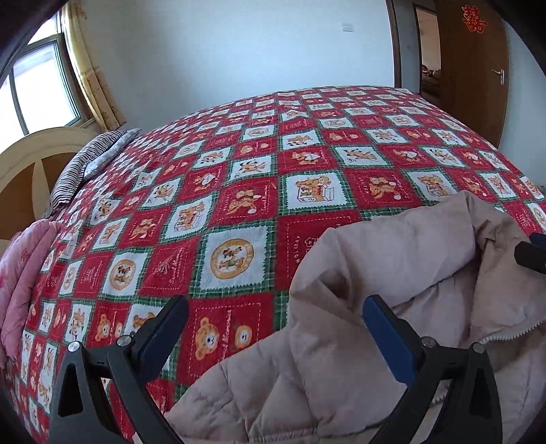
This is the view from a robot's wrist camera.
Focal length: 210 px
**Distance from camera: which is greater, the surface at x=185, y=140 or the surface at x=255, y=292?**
the surface at x=185, y=140

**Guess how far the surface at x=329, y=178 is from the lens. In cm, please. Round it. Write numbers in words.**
twenty-seven centimetres

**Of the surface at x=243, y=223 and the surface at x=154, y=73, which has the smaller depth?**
the surface at x=243, y=223

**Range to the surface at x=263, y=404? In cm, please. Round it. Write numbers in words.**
ten centimetres

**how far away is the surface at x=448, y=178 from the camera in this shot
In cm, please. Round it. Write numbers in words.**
twenty-four centimetres

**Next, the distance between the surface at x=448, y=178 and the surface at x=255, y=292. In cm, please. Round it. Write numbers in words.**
thirty-three centimetres

